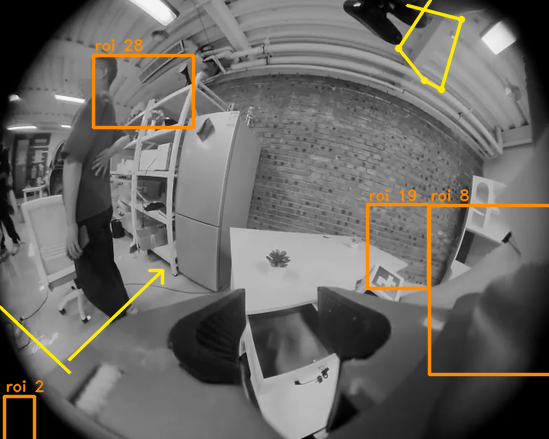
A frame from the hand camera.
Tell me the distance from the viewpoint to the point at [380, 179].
40.3 inches.
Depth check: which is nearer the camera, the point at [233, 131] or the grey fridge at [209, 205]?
The point at [233, 131].
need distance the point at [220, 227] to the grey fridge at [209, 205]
7.1 inches.
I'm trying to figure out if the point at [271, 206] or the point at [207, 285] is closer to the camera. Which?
The point at [207, 285].
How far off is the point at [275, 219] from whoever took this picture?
53.0 inches.
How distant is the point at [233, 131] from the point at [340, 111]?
42.8 inches.
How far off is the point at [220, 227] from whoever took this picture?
35.7 inches.
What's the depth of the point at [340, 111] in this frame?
38.9 inches.
